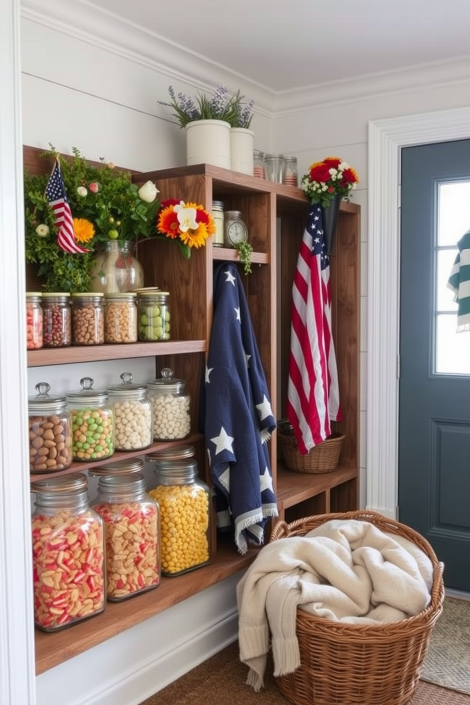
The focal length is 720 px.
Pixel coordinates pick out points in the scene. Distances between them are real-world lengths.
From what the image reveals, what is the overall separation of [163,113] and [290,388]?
132 centimetres

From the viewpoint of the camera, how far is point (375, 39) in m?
2.90

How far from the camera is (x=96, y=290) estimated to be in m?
2.43

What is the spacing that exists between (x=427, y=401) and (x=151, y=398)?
1446 millimetres

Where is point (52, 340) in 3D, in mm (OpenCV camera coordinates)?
(-550, -36, 2166)

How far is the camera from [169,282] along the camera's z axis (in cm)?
270

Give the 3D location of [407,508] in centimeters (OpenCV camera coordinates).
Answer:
(83, 76, 348)

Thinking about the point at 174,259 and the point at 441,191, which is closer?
the point at 174,259

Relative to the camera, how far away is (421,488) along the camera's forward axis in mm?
3443

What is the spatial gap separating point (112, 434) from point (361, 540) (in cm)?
104

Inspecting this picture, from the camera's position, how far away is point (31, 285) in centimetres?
240

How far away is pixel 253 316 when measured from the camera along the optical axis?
300 centimetres

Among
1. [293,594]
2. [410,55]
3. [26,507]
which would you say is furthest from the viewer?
[410,55]

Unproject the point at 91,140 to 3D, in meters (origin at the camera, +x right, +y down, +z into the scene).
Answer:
(-0.53, -0.78, 2.67)

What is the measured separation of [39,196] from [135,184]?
1.77ft

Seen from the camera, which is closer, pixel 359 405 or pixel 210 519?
pixel 210 519

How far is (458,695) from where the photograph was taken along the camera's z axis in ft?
8.03

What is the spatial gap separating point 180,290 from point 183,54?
1.06 metres

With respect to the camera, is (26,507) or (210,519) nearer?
(26,507)

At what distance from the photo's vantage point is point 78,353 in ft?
7.07

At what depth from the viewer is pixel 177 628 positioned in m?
2.55

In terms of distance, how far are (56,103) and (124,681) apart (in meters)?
1.97

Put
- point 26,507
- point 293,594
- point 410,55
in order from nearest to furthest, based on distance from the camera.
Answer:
1. point 26,507
2. point 293,594
3. point 410,55
